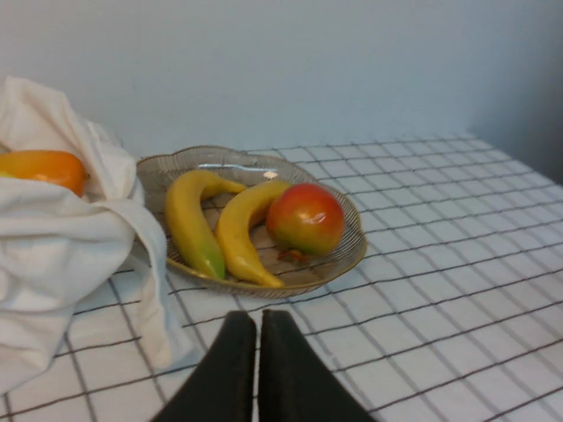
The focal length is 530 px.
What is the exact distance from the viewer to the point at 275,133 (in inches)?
28.79

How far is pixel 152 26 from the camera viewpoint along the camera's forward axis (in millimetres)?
554

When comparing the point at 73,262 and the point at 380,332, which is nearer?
the point at 73,262

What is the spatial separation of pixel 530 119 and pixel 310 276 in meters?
0.722

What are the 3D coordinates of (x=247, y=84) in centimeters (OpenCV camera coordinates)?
(-4.2, -15.8, 66.1)

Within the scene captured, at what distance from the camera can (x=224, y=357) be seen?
9.1cm

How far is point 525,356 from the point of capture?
51.1 cm

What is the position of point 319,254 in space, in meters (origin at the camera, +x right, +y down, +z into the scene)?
(0.037, 0.041, 0.509)

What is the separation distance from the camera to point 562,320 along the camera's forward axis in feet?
1.898

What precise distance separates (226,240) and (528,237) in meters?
0.453

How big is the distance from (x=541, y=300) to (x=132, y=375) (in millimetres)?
452

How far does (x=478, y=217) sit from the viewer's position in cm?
73.8

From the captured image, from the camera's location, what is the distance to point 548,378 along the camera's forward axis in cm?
49.3

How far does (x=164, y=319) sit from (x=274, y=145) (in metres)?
0.416

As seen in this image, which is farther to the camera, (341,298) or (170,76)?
(170,76)

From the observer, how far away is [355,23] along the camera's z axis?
2.268 feet

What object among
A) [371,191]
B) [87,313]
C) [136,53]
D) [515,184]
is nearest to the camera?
[87,313]

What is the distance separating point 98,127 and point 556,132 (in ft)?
3.076

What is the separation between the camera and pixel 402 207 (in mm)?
709

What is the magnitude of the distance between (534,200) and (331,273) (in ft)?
1.587

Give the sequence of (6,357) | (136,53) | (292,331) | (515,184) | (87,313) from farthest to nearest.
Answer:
(515,184)
(136,53)
(87,313)
(6,357)
(292,331)

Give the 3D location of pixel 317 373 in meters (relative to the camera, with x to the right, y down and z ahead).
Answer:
(0.006, 0.027, 0.088)

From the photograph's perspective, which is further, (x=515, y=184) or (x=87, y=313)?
(x=515, y=184)
